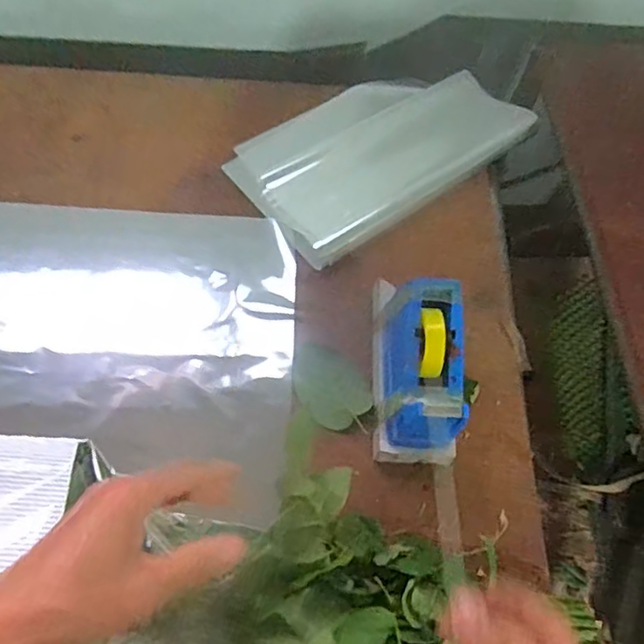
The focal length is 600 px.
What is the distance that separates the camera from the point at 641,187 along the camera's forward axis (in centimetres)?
71.5

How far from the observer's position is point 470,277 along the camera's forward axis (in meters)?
0.635

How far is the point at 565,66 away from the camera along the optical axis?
78.6 centimetres

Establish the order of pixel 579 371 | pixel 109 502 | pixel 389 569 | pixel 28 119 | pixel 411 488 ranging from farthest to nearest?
1. pixel 579 371
2. pixel 28 119
3. pixel 411 488
4. pixel 389 569
5. pixel 109 502

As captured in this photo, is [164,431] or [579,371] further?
[579,371]

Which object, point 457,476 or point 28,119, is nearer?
point 457,476

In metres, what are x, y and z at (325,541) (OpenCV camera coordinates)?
(0.003, 0.164, 0.446)

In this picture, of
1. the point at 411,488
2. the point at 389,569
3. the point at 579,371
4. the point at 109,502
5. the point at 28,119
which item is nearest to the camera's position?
the point at 109,502

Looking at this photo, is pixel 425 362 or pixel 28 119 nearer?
pixel 425 362

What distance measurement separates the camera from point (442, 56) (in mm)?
854

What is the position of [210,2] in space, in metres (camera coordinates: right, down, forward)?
(-0.152, -0.437, 0.815)

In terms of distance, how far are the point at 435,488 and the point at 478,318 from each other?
18.2 cm

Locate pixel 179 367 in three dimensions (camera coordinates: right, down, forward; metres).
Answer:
(-0.137, 0.044, 0.572)

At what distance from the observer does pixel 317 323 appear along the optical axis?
1.974ft

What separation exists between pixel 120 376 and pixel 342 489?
9.43 inches

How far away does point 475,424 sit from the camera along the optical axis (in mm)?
571

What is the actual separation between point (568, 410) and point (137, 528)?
81.6 centimetres

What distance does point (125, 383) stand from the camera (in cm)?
56.2

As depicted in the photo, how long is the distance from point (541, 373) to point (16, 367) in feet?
2.628

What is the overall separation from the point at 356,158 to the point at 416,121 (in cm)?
8.8

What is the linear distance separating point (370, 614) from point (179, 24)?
783 millimetres

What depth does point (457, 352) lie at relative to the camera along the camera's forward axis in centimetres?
49.9

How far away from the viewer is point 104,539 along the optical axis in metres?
0.302
